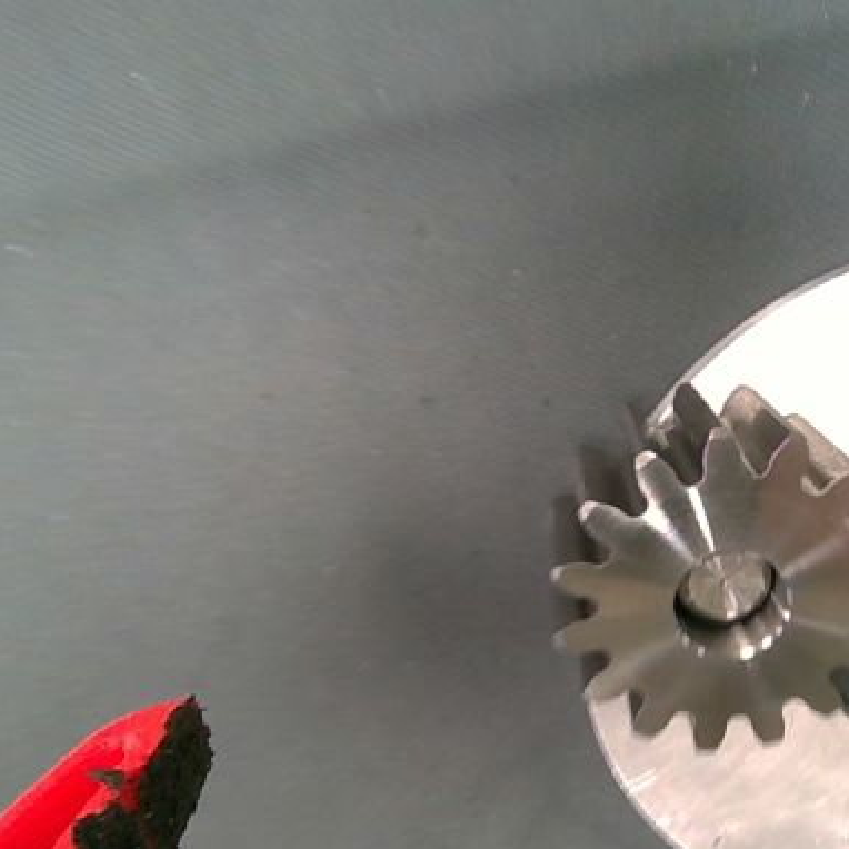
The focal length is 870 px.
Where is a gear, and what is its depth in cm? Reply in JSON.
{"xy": [732, 590], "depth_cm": 13.3}
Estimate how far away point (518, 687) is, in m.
0.176
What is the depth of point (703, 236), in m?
0.146
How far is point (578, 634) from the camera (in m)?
0.130
